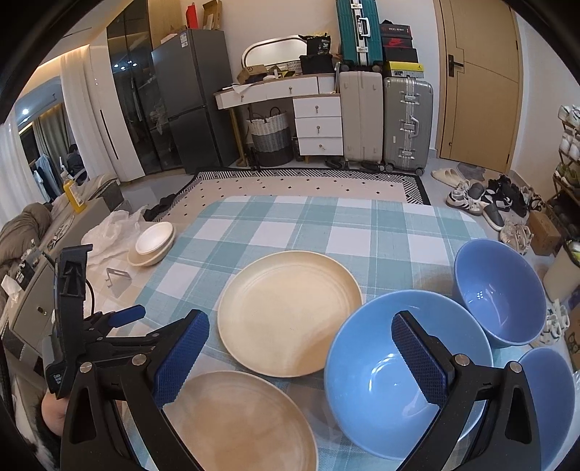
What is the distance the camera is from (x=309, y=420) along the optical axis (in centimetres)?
22.0

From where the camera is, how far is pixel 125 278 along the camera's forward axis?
537mm

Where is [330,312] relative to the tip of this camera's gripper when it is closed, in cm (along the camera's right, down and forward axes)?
(4.4, 5.5, 19.4)

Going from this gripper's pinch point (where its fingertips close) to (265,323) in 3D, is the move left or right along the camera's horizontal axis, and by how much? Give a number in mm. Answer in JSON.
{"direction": "left", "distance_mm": 53}

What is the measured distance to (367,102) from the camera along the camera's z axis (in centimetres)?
136.4

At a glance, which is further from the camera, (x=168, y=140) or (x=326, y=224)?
(x=168, y=140)

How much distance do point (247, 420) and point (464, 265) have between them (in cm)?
37.7

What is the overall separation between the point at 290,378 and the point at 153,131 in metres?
2.92

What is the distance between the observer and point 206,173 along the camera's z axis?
81.94 inches

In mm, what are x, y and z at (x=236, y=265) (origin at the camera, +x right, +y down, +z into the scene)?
(-127, 28, 430)

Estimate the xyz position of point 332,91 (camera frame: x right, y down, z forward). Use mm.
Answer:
(255, -1246, 1396)

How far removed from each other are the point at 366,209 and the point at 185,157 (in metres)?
2.29

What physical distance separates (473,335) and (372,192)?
1452 mm

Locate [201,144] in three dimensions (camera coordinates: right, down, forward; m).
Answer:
(-0.987, -1.066, 1.888)

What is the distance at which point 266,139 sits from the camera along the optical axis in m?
1.81

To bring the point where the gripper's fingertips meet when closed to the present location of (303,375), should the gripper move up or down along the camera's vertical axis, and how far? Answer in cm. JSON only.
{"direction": "down", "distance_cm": 12.3}

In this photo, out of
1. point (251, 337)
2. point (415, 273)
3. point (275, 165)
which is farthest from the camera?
point (275, 165)

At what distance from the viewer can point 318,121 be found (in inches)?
62.96

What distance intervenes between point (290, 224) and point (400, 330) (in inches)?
16.57

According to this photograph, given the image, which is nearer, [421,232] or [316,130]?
[421,232]

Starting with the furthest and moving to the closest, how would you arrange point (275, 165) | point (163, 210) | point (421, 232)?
point (275, 165) > point (163, 210) > point (421, 232)

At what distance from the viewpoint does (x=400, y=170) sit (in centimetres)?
170.8

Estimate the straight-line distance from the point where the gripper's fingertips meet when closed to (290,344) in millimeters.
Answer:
188

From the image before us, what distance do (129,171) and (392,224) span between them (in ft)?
11.53

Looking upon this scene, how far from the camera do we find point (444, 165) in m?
1.77

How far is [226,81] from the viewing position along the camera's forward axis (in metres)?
1.65
